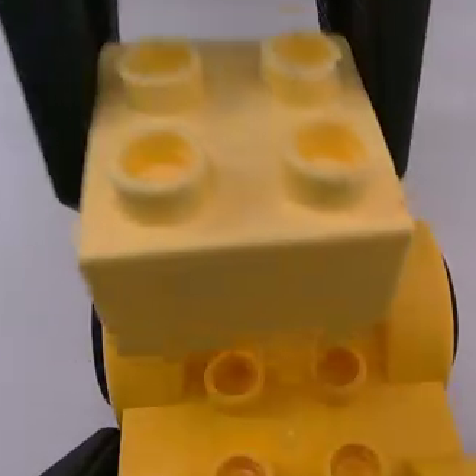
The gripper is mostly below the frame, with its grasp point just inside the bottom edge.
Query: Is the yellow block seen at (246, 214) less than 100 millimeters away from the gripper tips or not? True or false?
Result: True.
